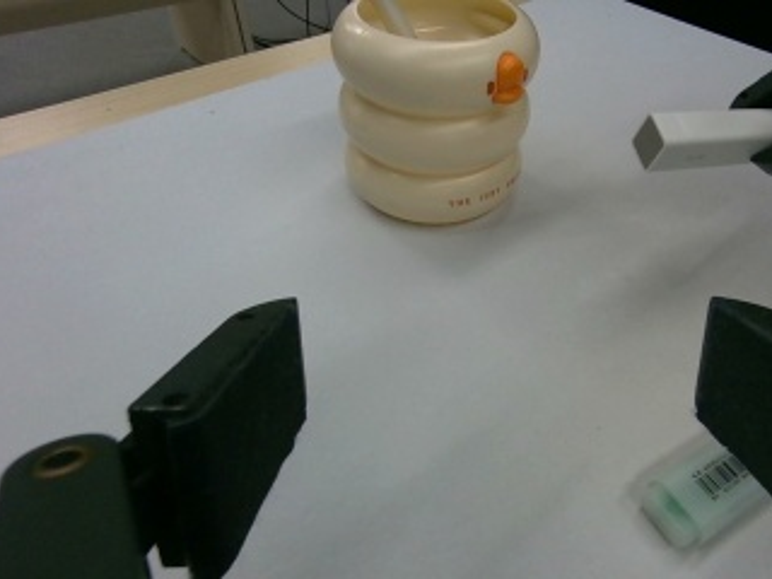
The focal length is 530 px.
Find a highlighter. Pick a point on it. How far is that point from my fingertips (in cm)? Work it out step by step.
Where the fingertips would meet: at (505, 324), depth ~ 11.4 cm
Highlighter: at (705, 495), depth ~ 18.0 cm
Forward = object depth - fingertip depth = 18.0 - 11.4 = 6.6 cm
Right of the fingertips ~ 7.5 cm
Down from the fingertips ~ 6.4 cm
Distance = sqrt(forward**2 + right**2 + down**2) = sqrt(6.6**2 + 7.5**2 + 6.4**2) = 11.9 cm
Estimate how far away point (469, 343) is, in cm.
23.9
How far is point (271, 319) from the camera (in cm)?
8.6
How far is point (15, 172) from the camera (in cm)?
30.7
